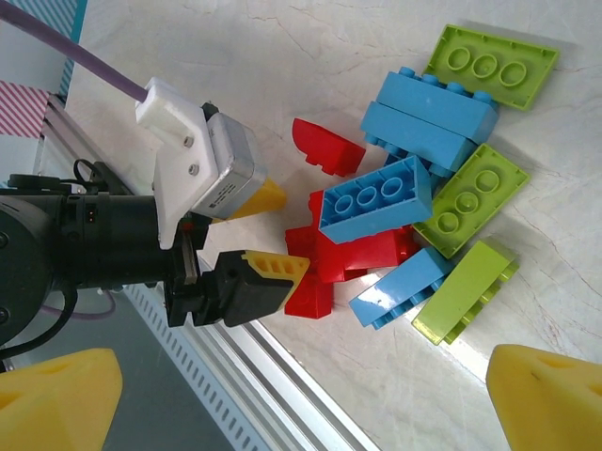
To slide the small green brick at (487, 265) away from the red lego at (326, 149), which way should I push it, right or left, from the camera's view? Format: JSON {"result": "right"}
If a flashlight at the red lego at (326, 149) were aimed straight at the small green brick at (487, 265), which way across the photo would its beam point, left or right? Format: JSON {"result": "right"}
